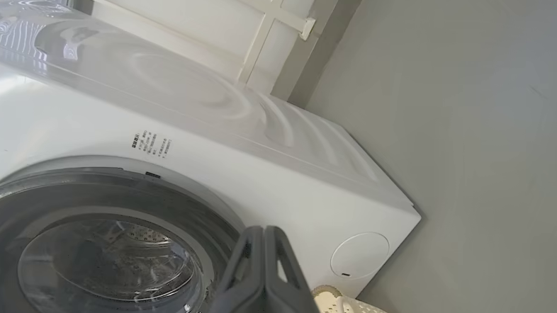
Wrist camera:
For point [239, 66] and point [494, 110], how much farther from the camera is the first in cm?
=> The gap is 66.2 cm.
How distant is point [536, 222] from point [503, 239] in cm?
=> Around 4.6 cm.
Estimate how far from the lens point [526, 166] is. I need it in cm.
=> 48.1 cm from the camera.
